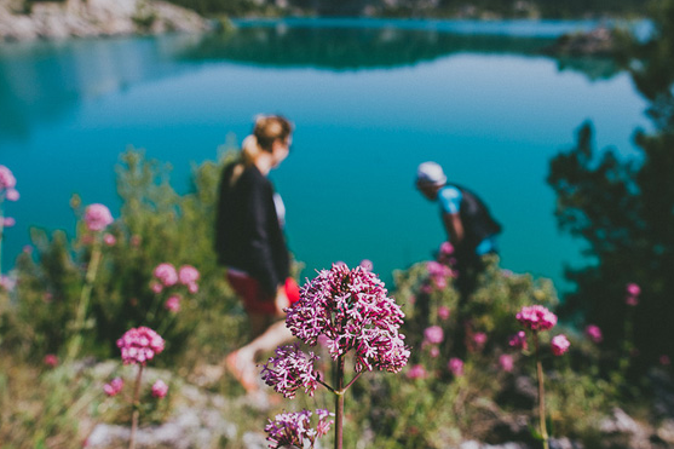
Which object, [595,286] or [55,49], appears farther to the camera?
[55,49]

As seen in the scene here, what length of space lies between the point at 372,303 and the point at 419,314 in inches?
128

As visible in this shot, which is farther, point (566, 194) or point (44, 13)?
point (44, 13)

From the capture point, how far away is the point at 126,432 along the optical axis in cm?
292

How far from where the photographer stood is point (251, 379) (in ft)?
11.3

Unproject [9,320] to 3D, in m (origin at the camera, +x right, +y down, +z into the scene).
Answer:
(-2.72, 0.79, 3.80)

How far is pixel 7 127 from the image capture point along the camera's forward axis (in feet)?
48.7

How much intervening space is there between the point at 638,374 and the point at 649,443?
113 cm

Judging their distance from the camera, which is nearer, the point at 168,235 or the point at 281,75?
the point at 168,235

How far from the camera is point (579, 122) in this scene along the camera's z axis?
15.5m

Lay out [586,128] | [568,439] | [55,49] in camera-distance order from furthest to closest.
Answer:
1. [55,49]
2. [586,128]
3. [568,439]

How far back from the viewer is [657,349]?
421cm

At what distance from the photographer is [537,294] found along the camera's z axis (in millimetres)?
2880

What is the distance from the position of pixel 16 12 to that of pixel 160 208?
53.4 meters

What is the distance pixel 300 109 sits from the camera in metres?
17.5

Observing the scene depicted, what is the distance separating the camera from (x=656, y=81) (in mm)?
4063

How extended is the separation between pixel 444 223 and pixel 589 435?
183 cm

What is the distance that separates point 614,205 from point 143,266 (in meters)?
4.39

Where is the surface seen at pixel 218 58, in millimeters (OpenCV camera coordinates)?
(-8358, -11700, 32235)

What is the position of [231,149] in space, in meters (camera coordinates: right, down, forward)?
(-1.47, -1.05, 6.38)

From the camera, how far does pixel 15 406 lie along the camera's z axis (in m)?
2.74

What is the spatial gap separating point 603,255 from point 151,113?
15.7m

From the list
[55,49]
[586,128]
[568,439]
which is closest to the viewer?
[568,439]
